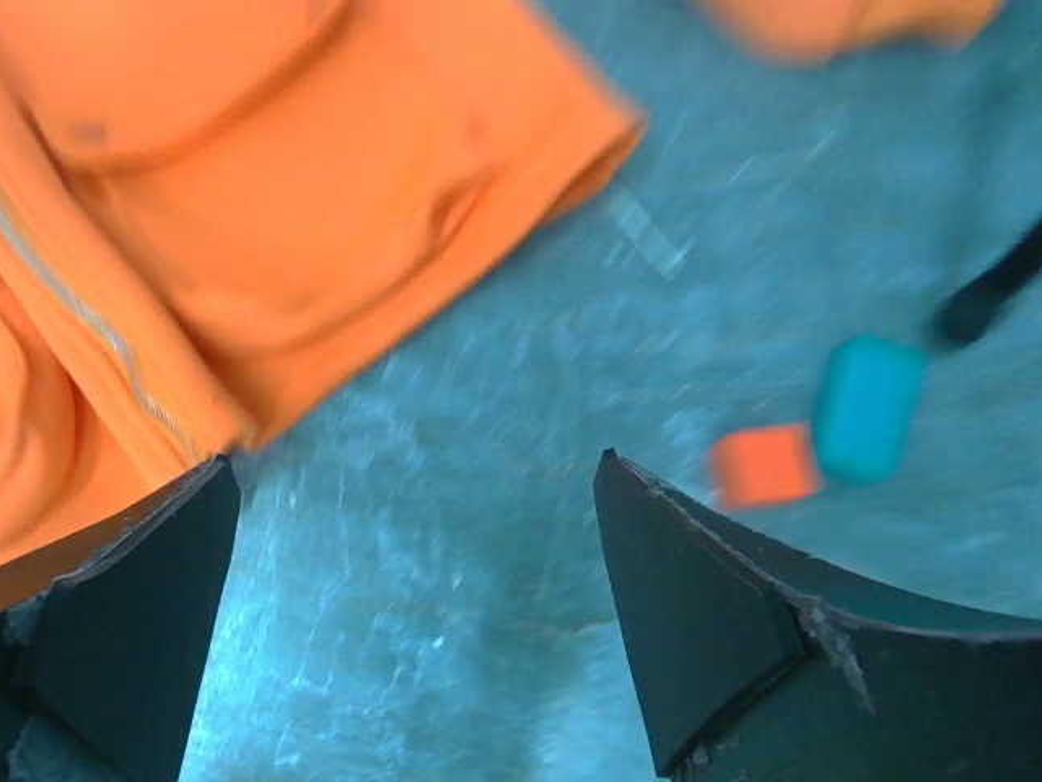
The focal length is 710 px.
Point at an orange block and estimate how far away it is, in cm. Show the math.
Pixel: (762, 465)
Edge pixels: (760, 429), (770, 503)
Size in pixels = √((770 - 760)² + (503 - 429)²) = 75 px
Real size ≈ 2.6 cm
Depth = focal length · real size / size in pixels = 710 · 2.6 / 75 = 24.6 cm
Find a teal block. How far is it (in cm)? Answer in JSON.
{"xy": [870, 409], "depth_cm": 25.7}
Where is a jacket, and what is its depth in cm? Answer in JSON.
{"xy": [64, 245], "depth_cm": 28.3}
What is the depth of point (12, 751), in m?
0.07
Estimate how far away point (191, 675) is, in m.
0.12
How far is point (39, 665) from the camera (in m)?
0.07
